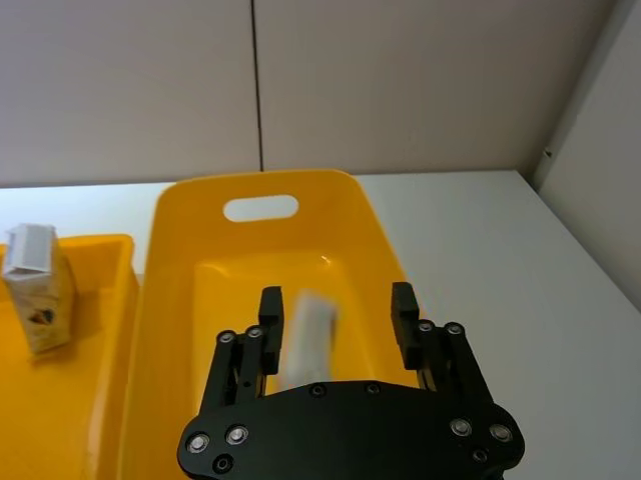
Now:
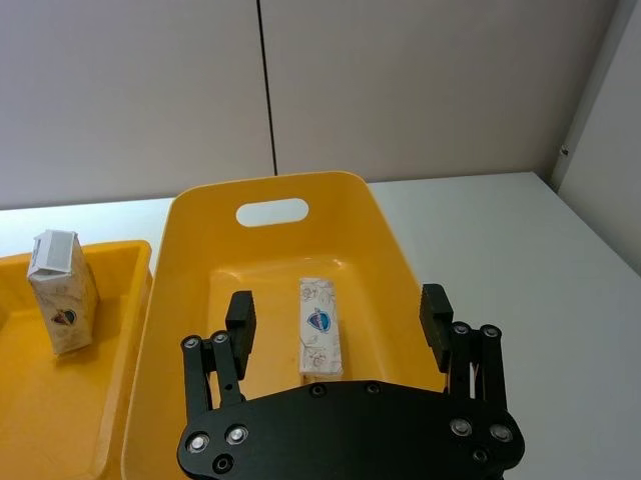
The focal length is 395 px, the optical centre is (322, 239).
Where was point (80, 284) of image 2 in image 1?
[59, 282]
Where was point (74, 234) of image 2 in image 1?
[51, 228]
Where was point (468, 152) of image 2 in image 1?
[455, 149]
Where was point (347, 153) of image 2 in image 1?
[334, 144]
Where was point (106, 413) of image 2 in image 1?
[94, 423]
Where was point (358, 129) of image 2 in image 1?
[347, 121]
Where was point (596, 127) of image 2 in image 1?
[580, 131]
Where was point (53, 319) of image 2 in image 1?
[30, 318]
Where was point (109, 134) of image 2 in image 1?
[85, 115]
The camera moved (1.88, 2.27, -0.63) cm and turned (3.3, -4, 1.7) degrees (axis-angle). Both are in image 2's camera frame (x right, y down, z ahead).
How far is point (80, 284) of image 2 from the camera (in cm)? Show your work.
In image 1: (59, 282)
Lens distortion: small
With the camera's turn undone = (59, 282) rotated by (-3.3, 4, -1.7) degrees = (97, 310)
Parallax in y = 310 - 284 = 26 px
Pixels from centre = 310 - 239 = 71 px
Depth = (focal length * move down - pixels from centre * move ahead) / parallax = (395 * 2.27 - 71 * (-0.63)) / 26 = (896.65 - (-44.73)) / 26 = 941.38 / 26 = 36.2 cm
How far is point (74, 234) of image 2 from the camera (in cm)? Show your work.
In image 1: (51, 228)
Lens distortion: small
With the camera's turn undone = (51, 228) rotated by (-3.3, 4, -1.7) degrees = (90, 258)
Parallax in y = 258 - 234 = 24 px
Pixels from centre = 258 - 239 = 19 px
Depth = (focal length * move down - pixels from centre * move ahead) / parallax = (395 * 2.27 - 19 * (-0.63)) / 24 = (896.65 - (-11.97)) / 24 = 908.62 / 24 = 37.9 cm
